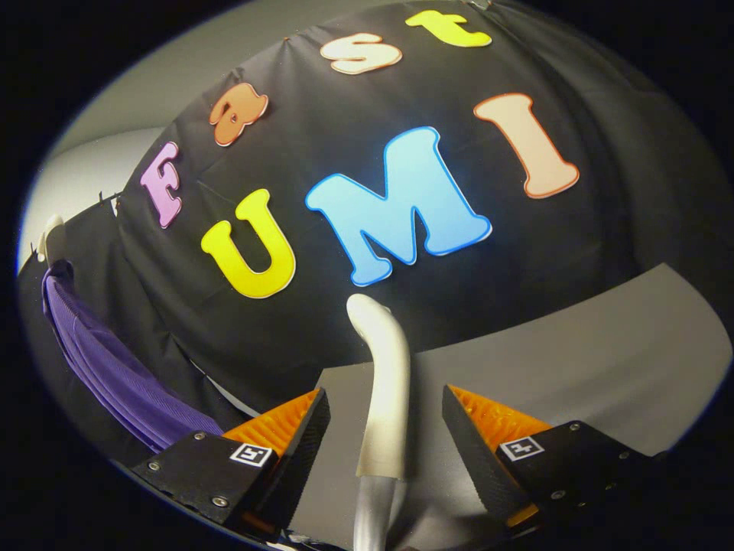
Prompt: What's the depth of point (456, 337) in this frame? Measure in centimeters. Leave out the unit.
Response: 60.2

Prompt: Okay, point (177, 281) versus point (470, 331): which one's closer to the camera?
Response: point (470, 331)

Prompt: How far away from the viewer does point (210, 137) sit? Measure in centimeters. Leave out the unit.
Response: 53.6

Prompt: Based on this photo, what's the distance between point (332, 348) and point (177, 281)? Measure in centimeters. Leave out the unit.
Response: 63.5

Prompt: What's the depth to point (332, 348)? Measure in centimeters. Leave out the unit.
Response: 70.7

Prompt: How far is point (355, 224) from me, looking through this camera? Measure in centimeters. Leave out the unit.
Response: 55.7

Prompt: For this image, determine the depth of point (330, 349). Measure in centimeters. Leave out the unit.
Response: 71.1

